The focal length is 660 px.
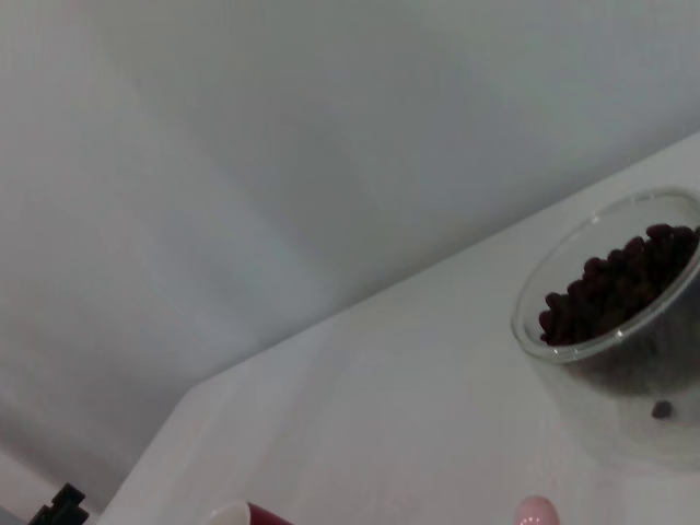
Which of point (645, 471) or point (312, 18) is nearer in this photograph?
point (645, 471)

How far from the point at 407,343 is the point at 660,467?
0.276 metres

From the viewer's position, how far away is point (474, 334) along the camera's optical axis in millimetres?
463

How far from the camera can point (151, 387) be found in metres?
1.028

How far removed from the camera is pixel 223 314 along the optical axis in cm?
81.9

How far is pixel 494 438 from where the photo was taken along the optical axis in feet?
1.199

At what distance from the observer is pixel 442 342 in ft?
1.605

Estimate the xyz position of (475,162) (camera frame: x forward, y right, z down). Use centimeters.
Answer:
(53.8, 9.6, -8.3)

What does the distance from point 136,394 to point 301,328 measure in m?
0.421

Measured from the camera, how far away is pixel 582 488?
295mm

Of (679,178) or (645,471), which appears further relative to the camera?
(679,178)

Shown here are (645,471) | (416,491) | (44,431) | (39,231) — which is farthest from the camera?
(44,431)

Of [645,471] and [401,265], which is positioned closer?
[645,471]

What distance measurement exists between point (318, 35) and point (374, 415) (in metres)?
0.291

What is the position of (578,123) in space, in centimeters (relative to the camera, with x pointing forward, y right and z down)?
(48.4, 16.0, -10.3)

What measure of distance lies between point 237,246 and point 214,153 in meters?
0.122

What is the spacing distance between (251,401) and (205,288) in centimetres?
15.3

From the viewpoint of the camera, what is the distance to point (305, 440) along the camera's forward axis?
1.811ft

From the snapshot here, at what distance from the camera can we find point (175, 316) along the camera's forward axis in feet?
2.829

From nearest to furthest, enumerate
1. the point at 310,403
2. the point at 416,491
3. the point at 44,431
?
the point at 416,491 → the point at 310,403 → the point at 44,431

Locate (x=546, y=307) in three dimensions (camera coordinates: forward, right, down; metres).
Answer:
(0.292, 0.083, 0.019)

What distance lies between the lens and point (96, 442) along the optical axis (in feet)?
4.151

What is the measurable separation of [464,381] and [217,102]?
1.098 feet
